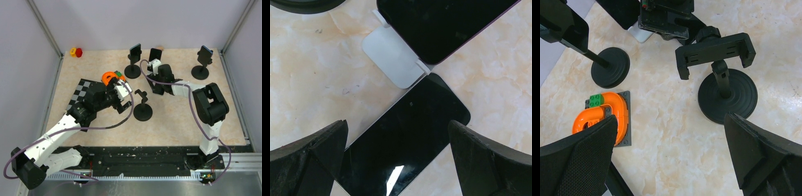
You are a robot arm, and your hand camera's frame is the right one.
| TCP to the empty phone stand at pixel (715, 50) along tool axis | 6 centimetres. |
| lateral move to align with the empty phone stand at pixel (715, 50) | Right by 4 centimetres. |
